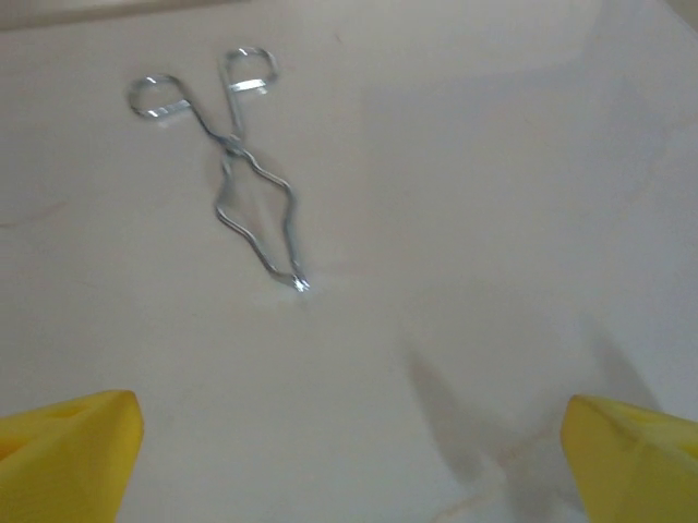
<question>I want to know how far the surface at (545, 506) is from the camera. In millimetres, please.</question>
<answer>approx. 148 millimeters</answer>
<question>how far apart the surface at (158, 455) and the surface at (545, 506)
In millimetres, please.</question>
<answer>approx. 144 millimeters</answer>
<question>I'd like the distance from the camera to the surface at (158, 455). In millimetres, please.</question>
<answer>approx. 166 millimeters</answer>
<question>Report the depth value at the surface at (565, 236). In millimetres, please.</question>
<answer>approx. 209 millimeters</answer>
<question>how far away is the surface at (569, 90) from the camera in this shot
In millimetres, please.</question>
<answer>approx. 272 millimeters</answer>
<question>Can you tell how far the surface at (557, 355) is from the camera (millimetres)?</question>
<answer>approx. 177 millimeters</answer>
